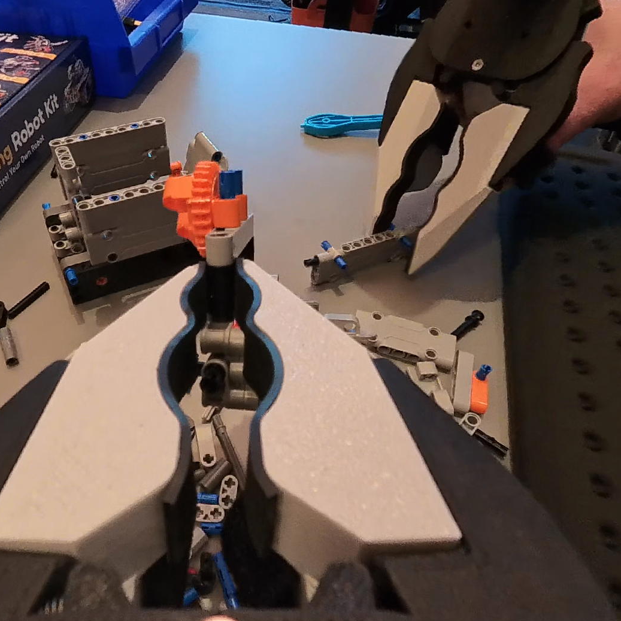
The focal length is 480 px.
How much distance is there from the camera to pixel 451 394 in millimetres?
272

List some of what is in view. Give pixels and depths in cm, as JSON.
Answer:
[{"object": "orange gear", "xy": [199, 204], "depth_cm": 13.5}, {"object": "blue bin", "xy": [21, 4], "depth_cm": 38.3}, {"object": "dark studded mat", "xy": [619, 427], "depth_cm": 25.1}]

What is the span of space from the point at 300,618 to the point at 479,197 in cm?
26.4

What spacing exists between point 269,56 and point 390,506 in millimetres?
567

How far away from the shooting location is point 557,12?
0.847ft

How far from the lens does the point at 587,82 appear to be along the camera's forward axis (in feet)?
0.947

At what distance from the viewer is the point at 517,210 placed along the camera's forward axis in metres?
0.366

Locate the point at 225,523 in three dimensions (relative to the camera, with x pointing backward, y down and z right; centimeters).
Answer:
(-20.6, 9.3, -3.9)

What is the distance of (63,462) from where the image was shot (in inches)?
2.66

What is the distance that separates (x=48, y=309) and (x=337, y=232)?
20.1cm

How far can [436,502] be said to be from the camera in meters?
0.072

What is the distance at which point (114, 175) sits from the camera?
0.962 feet

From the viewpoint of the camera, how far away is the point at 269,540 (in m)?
0.076

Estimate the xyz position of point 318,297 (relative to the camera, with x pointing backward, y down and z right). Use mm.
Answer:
(-307, -7, 2)
